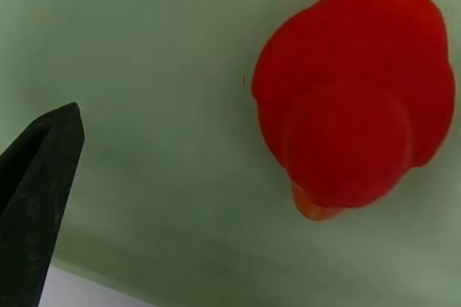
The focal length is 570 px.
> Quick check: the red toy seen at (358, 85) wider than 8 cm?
no
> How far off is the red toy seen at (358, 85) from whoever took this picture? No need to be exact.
I'd say 11 cm.
